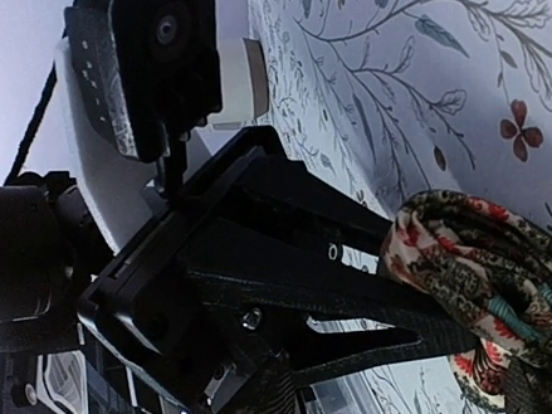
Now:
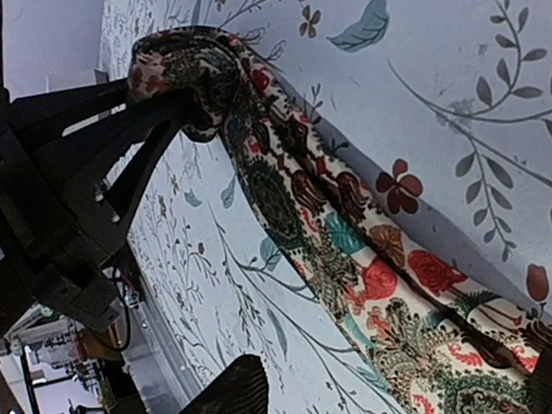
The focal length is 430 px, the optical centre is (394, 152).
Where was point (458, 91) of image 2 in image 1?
out of view
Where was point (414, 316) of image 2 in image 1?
out of view
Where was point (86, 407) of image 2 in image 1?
hidden
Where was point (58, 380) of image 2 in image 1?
hidden
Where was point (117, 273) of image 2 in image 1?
hidden
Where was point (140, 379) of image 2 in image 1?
hidden
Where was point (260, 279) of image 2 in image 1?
hidden
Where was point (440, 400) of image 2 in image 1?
out of view
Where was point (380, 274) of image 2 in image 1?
out of view
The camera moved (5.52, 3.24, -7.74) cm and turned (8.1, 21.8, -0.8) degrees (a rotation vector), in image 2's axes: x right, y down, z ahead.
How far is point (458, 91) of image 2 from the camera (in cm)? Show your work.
In image 1: out of view, so can't triangulate
Estimated depth ≈ 10.7 cm
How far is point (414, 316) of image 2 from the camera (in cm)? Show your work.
In image 1: out of view, so can't triangulate
Estimated depth ≈ 11.2 cm
